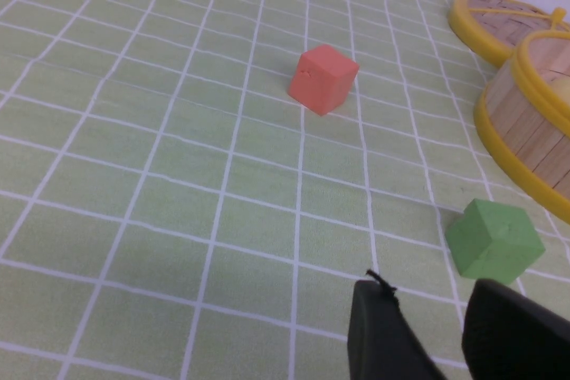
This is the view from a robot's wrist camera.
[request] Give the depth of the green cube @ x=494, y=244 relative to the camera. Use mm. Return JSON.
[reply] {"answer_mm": 266}
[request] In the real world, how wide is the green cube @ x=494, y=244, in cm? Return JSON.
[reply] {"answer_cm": 5.4}
